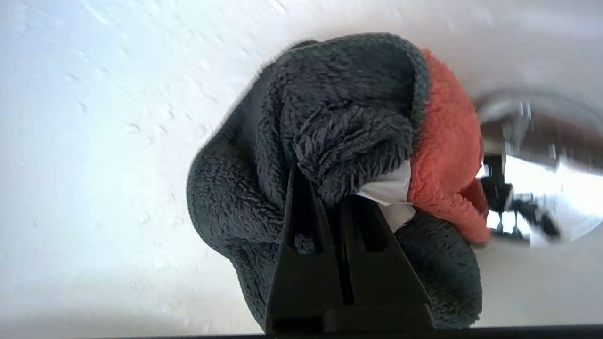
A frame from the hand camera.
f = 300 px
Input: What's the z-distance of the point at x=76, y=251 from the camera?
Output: About 21.9 cm from the camera.
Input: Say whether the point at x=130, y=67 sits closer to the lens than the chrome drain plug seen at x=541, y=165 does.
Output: no
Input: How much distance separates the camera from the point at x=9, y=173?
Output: Around 19.7 cm.
